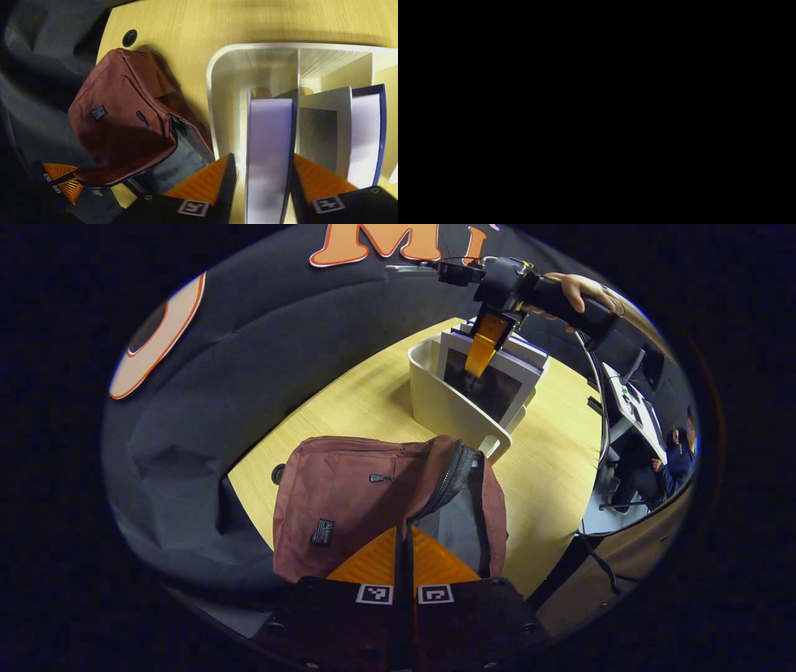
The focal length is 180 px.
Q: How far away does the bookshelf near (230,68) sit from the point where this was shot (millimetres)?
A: 201 millimetres
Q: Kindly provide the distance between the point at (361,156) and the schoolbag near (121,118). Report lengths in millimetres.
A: 356 millimetres
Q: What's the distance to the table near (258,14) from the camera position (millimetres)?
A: 303 millimetres
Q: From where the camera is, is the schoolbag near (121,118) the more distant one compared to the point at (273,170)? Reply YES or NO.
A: YES
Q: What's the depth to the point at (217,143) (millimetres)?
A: 189 millimetres
